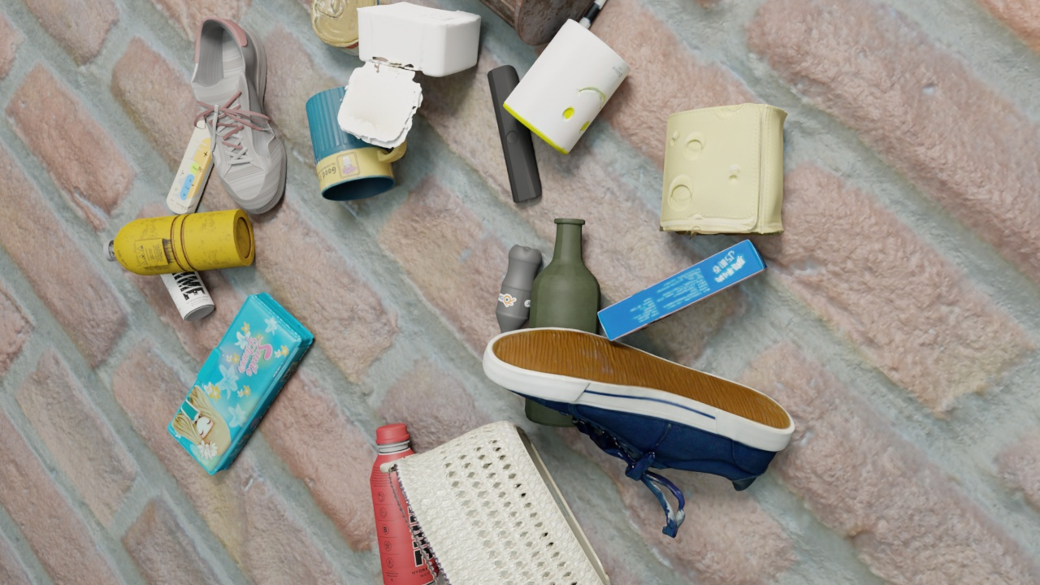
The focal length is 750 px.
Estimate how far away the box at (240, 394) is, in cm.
92.4
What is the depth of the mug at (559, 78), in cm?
74.6
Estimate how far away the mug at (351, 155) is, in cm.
82.7
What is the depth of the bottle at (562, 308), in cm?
75.8
